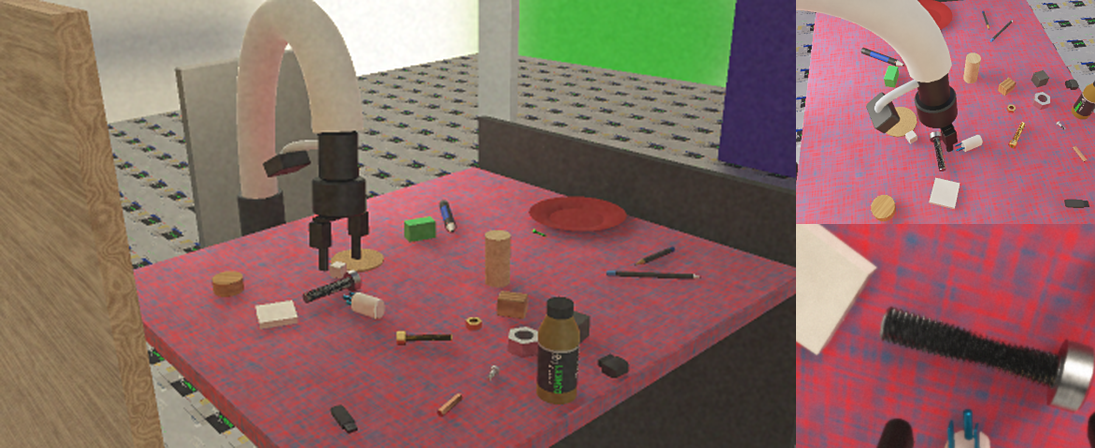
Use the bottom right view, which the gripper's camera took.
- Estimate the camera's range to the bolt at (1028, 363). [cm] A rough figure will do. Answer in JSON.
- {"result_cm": 17}
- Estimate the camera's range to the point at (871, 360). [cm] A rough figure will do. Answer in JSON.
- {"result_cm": 22}
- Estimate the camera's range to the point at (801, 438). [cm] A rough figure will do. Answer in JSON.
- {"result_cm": 25}
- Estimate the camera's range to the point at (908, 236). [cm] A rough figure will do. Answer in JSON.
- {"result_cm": 18}
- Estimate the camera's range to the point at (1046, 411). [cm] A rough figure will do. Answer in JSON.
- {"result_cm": 21}
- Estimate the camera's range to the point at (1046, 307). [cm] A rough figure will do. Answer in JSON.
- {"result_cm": 18}
